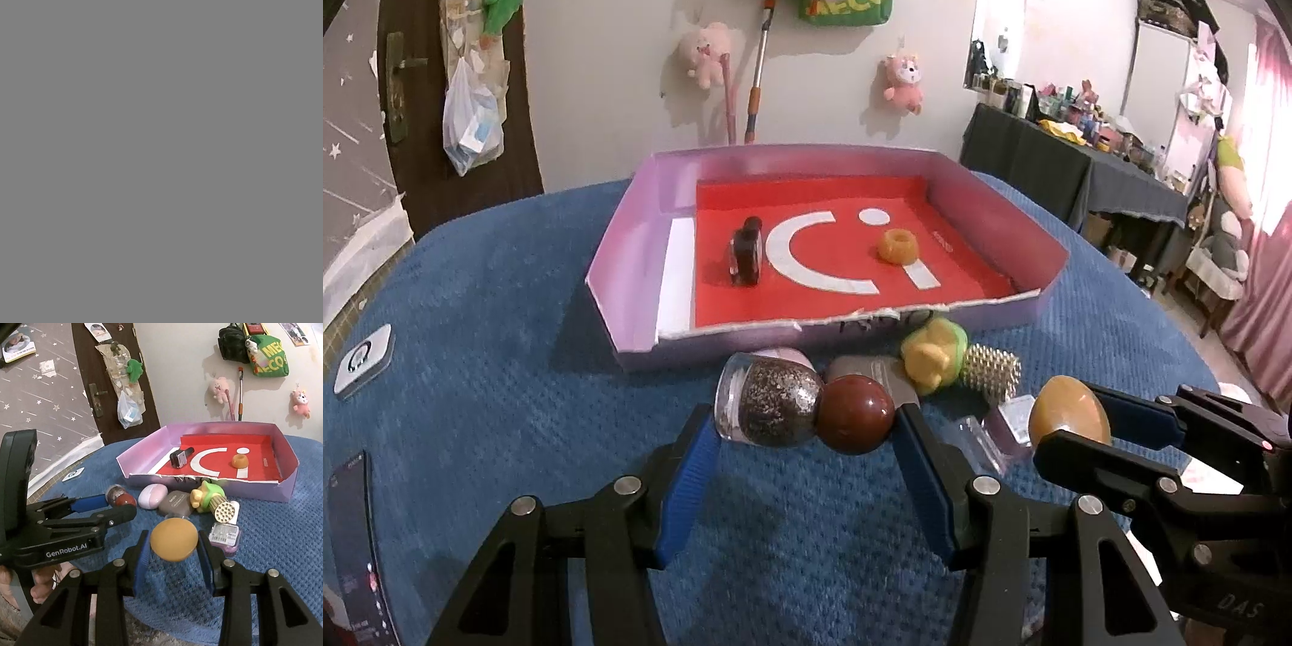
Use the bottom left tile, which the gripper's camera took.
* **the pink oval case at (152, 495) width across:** 51 mm
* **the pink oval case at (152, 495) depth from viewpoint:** 242 mm
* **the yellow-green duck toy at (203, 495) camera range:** 198 mm
